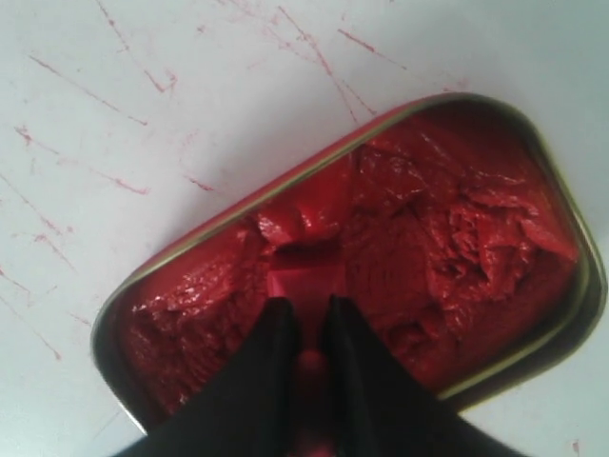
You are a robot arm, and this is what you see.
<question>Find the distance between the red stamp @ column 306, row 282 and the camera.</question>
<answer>4.5 inches</answer>
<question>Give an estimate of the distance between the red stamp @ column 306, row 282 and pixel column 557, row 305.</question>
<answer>3.0 inches</answer>
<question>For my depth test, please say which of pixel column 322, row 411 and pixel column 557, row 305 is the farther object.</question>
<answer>pixel column 557, row 305</answer>
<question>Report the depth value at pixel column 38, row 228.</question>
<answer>5.8 inches</answer>
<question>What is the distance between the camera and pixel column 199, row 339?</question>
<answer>5.6 inches</answer>
